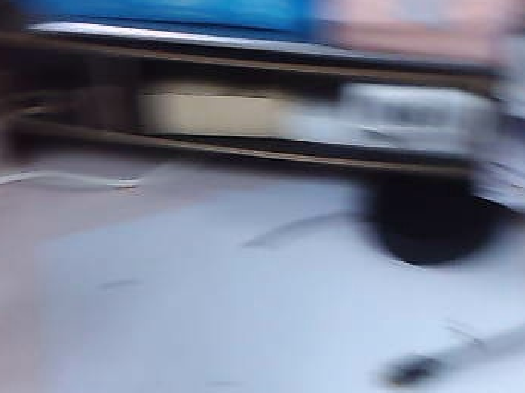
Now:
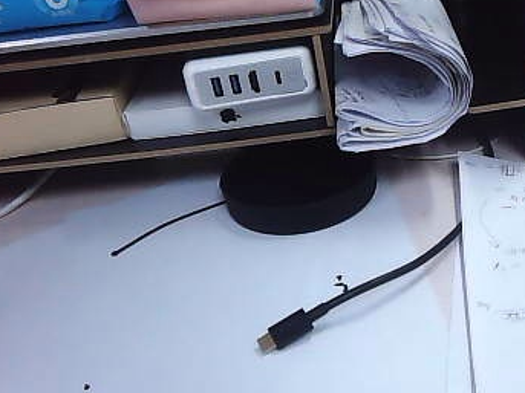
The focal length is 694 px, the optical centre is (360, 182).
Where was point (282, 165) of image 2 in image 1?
[420, 191]
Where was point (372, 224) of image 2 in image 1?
[500, 272]
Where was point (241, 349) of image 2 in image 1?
[369, 375]
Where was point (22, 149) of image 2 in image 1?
[189, 126]
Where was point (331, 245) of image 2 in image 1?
[457, 285]
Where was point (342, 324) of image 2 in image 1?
[463, 374]
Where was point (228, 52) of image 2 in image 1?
[399, 82]
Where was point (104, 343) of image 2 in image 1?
[246, 335]
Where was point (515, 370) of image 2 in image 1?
out of view
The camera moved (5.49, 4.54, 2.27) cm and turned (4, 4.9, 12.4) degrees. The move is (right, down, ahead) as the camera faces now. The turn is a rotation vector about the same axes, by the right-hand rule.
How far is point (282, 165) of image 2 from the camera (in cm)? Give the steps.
Match in image 1: (420, 191)
Lens distortion: small
Corrected for the turn = (420, 191) rotated by (-4, -4.9, -12.4) degrees = (367, 232)
Shift in x = 367 − 282 = 85 px
Pixels from centre = 367 − 360 = 7 px
Depth = (focal length × move right − pixels from centre × move ahead) / shift = (694 × 5.49 − 7 × 2.27) / 85 = (3810.06 − 15.89) / 85 = 3794.17 / 85 = 44.6 cm
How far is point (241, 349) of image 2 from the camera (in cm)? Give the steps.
Match in image 1: (369, 375)
Lens distortion: small
Corrected for the turn = (369, 375) rotated by (-4, -4.9, -12.4) degrees = (357, 428)
Shift in x = 357 − 241 = 116 px
Pixels from centre = 357 − 360 = -3 px
Depth = (focal length × move right − pixels from centre × move ahead) / shift = (694 × 5.49 − (-3) × 2.27) / 116 = (3810.06 − (-6.81)) / 116 = 3816.87 / 116 = 32.9 cm
